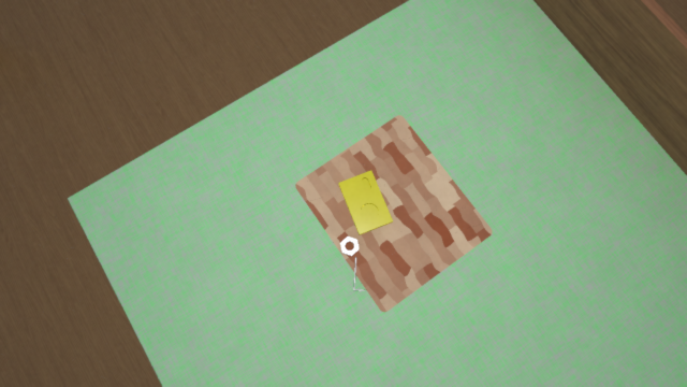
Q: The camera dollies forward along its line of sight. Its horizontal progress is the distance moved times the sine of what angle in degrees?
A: 14 deg
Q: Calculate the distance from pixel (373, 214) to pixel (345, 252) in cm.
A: 9.6 cm
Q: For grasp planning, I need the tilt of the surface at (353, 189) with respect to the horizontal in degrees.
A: 0 deg
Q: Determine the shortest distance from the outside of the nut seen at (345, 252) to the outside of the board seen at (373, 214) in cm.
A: 1.2 cm
